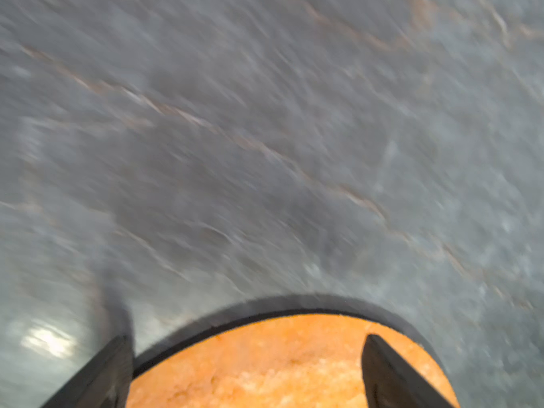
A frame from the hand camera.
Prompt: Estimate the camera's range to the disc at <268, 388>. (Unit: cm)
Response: roughly 10.7 centimetres

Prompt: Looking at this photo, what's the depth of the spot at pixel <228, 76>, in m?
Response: roughly 0.085 metres

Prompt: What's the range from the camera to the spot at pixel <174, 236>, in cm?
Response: roughly 8.8 centimetres

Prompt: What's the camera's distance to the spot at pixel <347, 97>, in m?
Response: roughly 0.102 metres

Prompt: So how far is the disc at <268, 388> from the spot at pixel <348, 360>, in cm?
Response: roughly 3.6 centimetres

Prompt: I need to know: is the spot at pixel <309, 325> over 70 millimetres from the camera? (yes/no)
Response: yes

